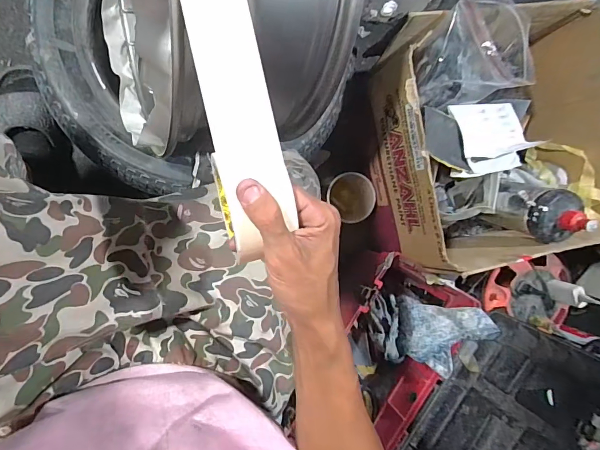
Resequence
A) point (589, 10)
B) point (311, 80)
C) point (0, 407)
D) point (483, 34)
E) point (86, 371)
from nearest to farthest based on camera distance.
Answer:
point (0, 407) → point (86, 371) → point (311, 80) → point (483, 34) → point (589, 10)

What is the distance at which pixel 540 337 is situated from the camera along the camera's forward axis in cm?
62.8

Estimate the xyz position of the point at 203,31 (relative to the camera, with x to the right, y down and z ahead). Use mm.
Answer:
(-71, -140, 263)

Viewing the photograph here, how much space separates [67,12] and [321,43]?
42.1 cm

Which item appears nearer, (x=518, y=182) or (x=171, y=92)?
(x=171, y=92)

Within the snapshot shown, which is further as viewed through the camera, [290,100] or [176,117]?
[290,100]

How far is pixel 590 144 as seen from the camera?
2.206 feet

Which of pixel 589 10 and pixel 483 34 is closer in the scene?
pixel 483 34

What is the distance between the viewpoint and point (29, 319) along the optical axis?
29.9cm

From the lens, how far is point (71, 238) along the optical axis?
13.20 inches

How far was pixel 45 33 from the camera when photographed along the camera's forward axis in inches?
20.01

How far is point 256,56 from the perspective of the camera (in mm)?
274

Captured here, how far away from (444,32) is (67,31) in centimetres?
55.9

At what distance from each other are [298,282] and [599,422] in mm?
487

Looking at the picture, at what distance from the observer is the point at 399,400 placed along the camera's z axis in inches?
28.56

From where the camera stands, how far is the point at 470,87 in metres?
0.616

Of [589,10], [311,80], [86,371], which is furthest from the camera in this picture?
[589,10]

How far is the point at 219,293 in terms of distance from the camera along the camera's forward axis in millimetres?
469

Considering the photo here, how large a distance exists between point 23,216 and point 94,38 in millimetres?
396

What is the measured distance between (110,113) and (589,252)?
1.065 m

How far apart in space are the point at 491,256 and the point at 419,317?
0.558 feet

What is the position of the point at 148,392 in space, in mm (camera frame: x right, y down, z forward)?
(-147, 162, 345)

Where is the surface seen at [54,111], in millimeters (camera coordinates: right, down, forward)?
(-377, -174, 526)
